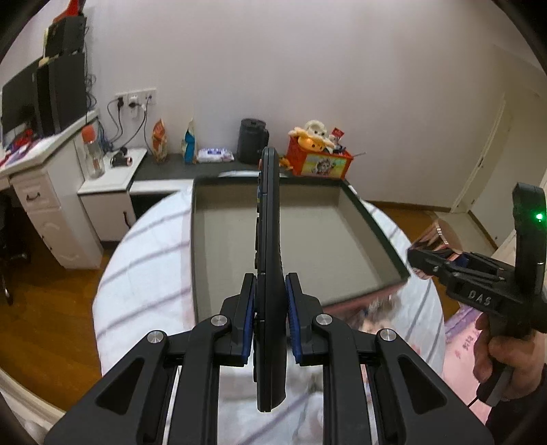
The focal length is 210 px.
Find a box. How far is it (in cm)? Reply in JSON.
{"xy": [306, 163], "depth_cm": 105.3}
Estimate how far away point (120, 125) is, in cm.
85.3
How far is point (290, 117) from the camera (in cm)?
108.0
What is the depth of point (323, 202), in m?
0.411
